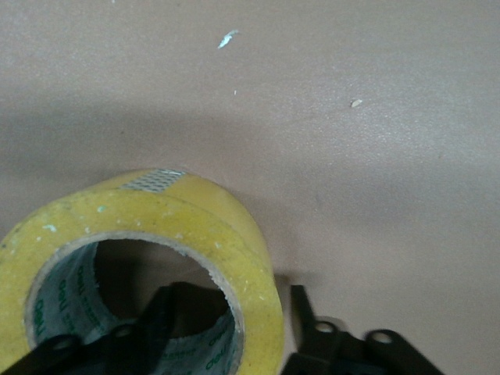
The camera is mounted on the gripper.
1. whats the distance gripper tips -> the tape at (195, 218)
0.082 meters
